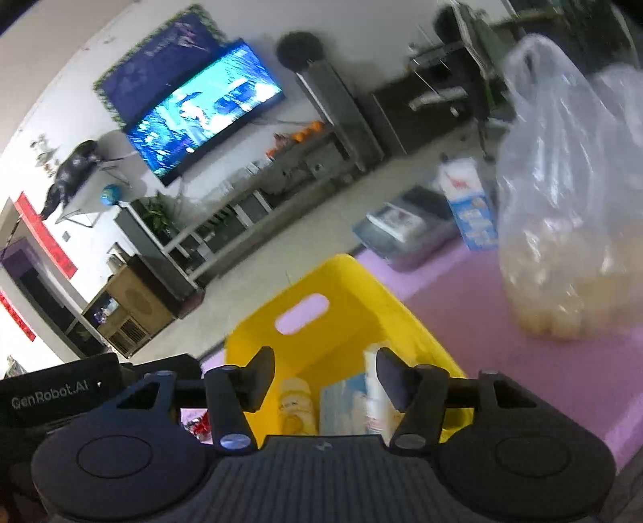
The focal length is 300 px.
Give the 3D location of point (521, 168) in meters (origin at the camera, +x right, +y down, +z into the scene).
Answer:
(0.192, -0.112, 0.233)

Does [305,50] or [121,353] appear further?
[121,353]

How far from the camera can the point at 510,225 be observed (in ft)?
0.876

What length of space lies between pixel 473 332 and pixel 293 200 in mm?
2112

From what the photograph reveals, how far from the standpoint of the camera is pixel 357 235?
1.817ft

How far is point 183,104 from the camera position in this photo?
73.18 inches

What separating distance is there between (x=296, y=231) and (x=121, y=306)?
1.644m

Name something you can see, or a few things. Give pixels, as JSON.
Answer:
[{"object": "white spray bottle", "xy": [378, 394]}]

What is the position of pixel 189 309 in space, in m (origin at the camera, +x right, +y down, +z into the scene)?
(-1.102, 0.219, 2.241)

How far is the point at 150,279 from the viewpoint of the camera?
223.8 centimetres

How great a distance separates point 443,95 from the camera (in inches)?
49.80

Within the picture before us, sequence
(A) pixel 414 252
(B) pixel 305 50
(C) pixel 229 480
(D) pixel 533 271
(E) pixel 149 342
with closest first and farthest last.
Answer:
(C) pixel 229 480
(D) pixel 533 271
(A) pixel 414 252
(B) pixel 305 50
(E) pixel 149 342

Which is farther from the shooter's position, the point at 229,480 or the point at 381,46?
the point at 381,46

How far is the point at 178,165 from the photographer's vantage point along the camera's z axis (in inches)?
81.74

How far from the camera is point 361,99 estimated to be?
1.968 m

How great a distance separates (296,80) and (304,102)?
0.680 ft

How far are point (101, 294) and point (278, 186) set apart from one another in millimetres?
1823

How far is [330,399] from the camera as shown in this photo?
0.330 meters
